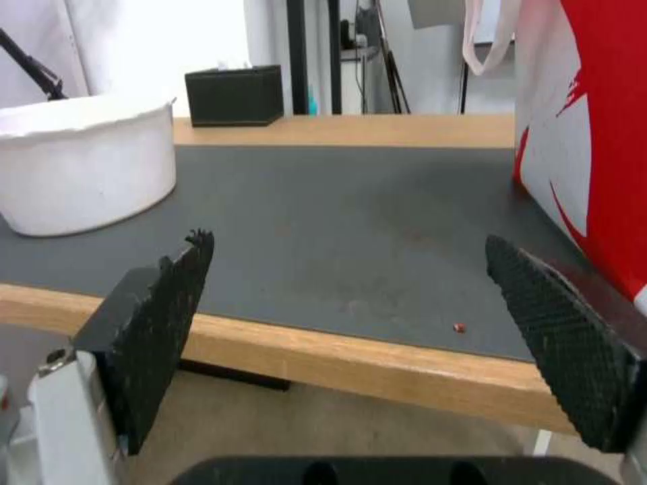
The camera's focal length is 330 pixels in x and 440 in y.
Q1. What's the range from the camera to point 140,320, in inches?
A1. About 3.3in.

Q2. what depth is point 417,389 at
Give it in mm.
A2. Approximately 219mm.

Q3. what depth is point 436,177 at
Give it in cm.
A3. 47.0cm.

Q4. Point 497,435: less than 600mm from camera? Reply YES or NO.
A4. NO

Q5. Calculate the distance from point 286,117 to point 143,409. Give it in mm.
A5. That's roughly 797mm.

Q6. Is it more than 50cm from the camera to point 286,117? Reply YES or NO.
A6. YES

